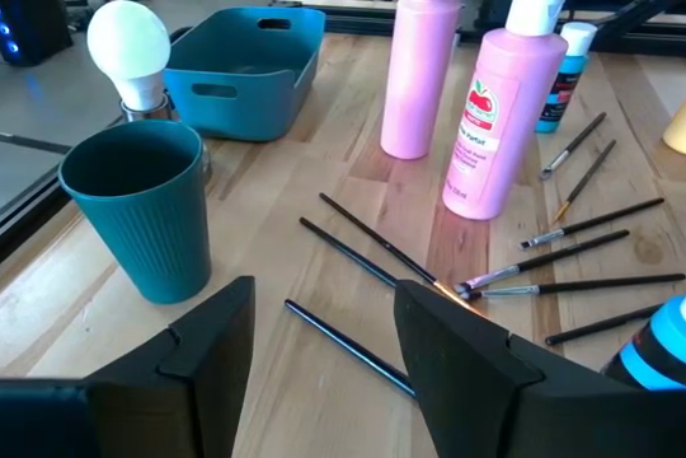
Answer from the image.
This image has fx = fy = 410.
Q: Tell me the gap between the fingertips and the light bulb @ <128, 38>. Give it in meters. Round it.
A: About 0.27 meters.
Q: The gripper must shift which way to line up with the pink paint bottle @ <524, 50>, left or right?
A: Right.
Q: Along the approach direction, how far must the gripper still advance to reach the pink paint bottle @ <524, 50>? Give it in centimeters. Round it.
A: About 17 centimeters.
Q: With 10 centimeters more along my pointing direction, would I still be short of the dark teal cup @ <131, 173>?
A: Yes.
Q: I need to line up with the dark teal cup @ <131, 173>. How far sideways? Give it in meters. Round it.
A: Left by 0.12 meters.
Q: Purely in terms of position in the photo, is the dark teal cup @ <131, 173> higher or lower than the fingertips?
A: Higher.
